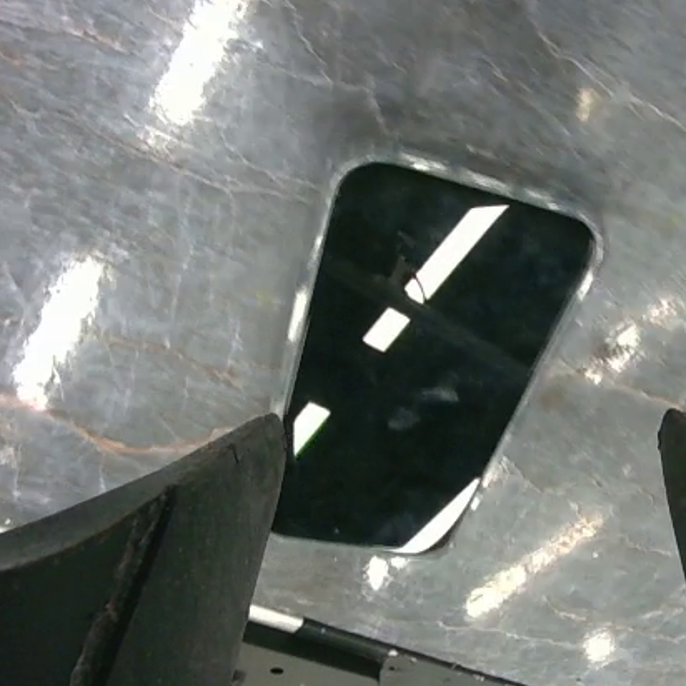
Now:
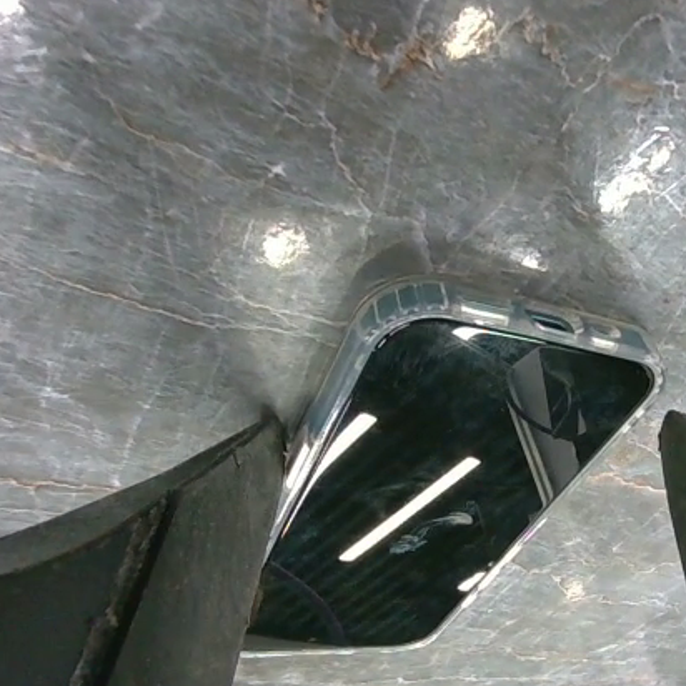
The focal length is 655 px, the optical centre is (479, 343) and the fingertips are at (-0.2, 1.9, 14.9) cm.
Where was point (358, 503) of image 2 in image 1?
[351, 364]
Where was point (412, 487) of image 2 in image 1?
[396, 350]
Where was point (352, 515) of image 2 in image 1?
[348, 377]
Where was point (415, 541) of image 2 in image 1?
[409, 417]
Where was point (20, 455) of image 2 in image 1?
[98, 310]
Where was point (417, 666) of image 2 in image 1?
[454, 607]
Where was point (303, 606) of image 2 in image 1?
[321, 486]
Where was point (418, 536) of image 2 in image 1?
[411, 411]
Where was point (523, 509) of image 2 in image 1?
[504, 387]
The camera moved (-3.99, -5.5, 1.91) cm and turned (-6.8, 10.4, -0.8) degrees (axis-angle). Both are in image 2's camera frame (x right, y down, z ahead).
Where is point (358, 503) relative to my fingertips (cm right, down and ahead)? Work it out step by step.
In image 1: (351, 364)
Lens distortion: small
Without the rotation = (351, 364) rotated by (6.8, -10.4, 0.8) degrees = (221, 282)
Parallax in y = 282 - 503 = -221 px
Pixels from centre = 282 - 343 = -61 px
Depth = (focal length × move down - pixels from centre × move ahead) / parallax = (655 × (-5.5) - (-61) × 1.91) / (-221) = (-3602.5 - (-116.51)) / (-221) = -3485.99 / (-221) = 15.8 cm
Right of the camera = (x - centre x) × depth / focal length = (358 - 479) × 15.8 / 655 = -2.9 cm
Down from the camera = (y - centre y) × depth / focal length = (503 - 343) × 15.8 / 655 = 3.9 cm
Offset = (right, down, depth) - fingertips = (-2.9, 3.9, 15.8) - (-0.2, 1.9, 14.9) = (-2.7, 2.0, 0.9) cm
If I closed now, would that point be between the fingertips? no
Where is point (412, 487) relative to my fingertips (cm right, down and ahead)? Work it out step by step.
In image 1: (396, 350)
Lens distortion: small
Without the rotation = (396, 350) rotated by (6.8, -10.4, 0.8) degrees = (270, 268)
Parallax in y = 268 - 487 = -219 px
Pixels from centre = 268 - 343 = -75 px
Depth = (focal length × move down - pixels from centre × move ahead) / parallax = (655 × (-5.5) - (-75) × 1.91) / (-219) = (-3602.5 - (-143.25)) / (-219) = -3459.25 / (-219) = 15.8 cm
Right of the camera = (x - centre x) × depth / focal length = (412 - 479) × 15.8 / 655 = -1.6 cm
Down from the camera = (y - centre y) × depth / focal length = (487 - 343) × 15.8 / 655 = 3.5 cm
Offset = (right, down, depth) - fingertips = (-1.6, 3.5, 15.8) - (-0.2, 1.9, 14.9) = (-1.4, 1.6, 0.9) cm
If I closed now, would that point be between the fingertips? maybe
